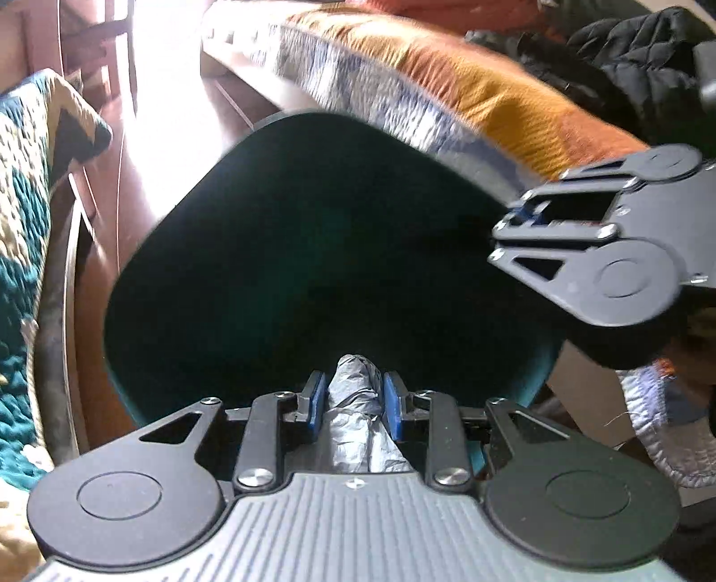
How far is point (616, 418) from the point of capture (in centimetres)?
22.0

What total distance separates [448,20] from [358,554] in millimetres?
739

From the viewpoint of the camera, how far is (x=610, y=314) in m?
0.070

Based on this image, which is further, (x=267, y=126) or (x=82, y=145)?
(x=82, y=145)

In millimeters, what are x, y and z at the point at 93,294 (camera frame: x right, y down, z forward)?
(-446, -3, 455)

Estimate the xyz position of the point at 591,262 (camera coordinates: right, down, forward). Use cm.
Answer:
(7.6, -1.1, 8.6)

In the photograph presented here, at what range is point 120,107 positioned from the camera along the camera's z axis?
99.4 centimetres

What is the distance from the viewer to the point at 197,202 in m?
0.179

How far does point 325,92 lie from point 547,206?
0.423 m

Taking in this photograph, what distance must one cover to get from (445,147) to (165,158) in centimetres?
77.5

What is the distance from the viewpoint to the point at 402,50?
31.1 cm

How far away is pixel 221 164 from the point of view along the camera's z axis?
0.576 feet

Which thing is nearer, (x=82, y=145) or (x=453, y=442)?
(x=453, y=442)

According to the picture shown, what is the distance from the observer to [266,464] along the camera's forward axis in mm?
63

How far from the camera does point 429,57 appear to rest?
28.5 centimetres

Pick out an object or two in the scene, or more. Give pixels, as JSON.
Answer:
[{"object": "dark green bin", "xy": [291, 251]}]

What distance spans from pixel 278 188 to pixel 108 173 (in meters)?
0.811

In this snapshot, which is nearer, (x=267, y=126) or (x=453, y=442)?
(x=453, y=442)
